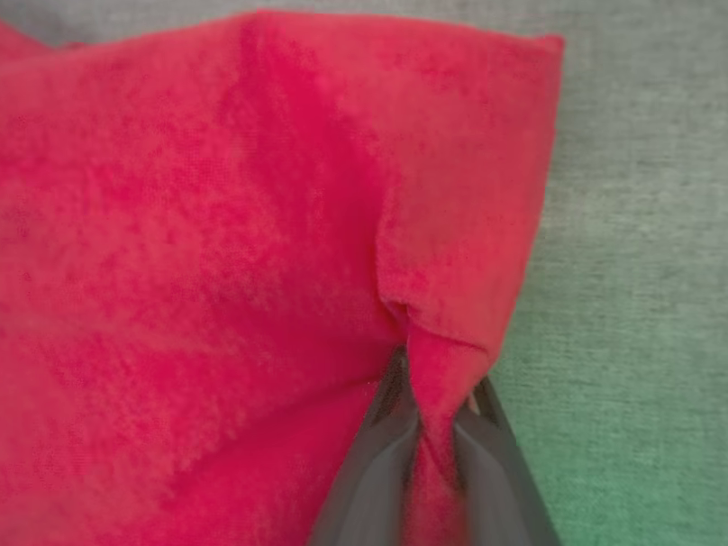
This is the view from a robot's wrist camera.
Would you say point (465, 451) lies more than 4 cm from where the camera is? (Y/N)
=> Y
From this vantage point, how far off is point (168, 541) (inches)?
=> 4.1 in
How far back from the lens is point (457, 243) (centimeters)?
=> 8.2 cm
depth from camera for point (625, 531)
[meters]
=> 0.089 m
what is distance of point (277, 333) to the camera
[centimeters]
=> 10.2 cm
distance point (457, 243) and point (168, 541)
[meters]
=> 0.092 m
